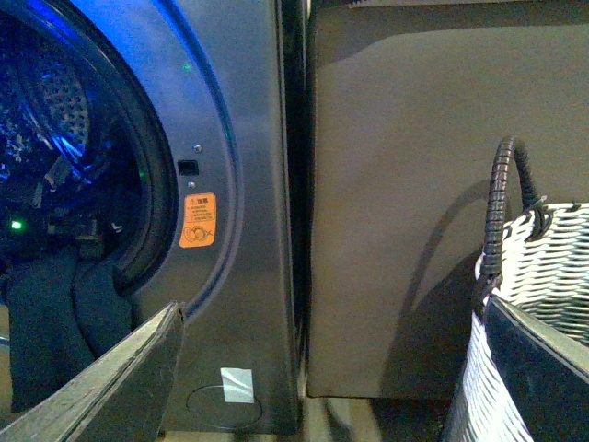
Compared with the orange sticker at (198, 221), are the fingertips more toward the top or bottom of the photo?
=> bottom
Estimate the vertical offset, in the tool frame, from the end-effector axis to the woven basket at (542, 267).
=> down by 124 mm
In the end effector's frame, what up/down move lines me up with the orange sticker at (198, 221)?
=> down by 96 mm
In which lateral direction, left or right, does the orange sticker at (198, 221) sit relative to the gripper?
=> left
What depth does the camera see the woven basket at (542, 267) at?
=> approx. 322 mm
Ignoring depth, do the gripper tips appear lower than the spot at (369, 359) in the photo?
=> no
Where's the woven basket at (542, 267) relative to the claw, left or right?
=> right
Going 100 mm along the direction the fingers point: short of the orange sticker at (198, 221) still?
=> yes
